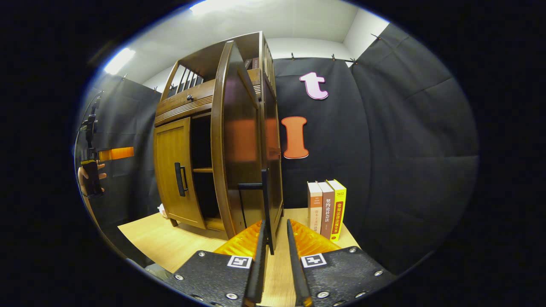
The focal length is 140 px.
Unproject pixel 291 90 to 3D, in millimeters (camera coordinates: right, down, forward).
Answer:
(139, -580, 940)

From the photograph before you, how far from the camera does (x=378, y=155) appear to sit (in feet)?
2.511

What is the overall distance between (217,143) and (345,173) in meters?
0.961

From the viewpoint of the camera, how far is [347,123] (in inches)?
34.37

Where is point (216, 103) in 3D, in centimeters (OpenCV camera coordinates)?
(-5.8, -6.0, 11.9)

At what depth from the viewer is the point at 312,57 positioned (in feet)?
3.041

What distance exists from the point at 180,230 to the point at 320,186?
79.4 centimetres

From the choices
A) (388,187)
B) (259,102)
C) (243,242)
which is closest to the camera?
(243,242)

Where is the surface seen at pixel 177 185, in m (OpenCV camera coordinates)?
(-0.429, 0.144, 0.483)

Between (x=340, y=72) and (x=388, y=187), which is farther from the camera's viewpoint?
(x=340, y=72)

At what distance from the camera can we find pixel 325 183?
55.6cm

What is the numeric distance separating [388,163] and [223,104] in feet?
3.219

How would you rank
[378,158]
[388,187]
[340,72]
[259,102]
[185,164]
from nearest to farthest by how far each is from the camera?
[259,102], [185,164], [388,187], [378,158], [340,72]

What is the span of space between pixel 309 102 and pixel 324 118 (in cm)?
17.5

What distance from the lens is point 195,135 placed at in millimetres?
509

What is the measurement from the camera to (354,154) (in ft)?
2.841

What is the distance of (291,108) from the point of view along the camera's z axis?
0.942 metres

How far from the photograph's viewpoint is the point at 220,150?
0.121 m

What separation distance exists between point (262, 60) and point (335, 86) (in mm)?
736

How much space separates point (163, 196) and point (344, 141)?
120.4cm

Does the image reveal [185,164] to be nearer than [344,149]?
Yes

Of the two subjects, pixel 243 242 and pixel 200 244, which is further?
pixel 200 244

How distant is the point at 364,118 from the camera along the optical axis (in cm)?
83.9
